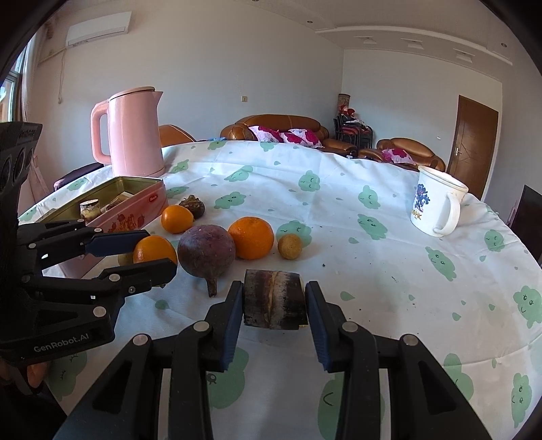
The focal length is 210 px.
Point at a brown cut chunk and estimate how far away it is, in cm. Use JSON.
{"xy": [273, 298], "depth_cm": 10.8}
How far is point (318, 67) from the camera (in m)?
3.007
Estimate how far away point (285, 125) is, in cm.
284.4
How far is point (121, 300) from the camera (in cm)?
8.7
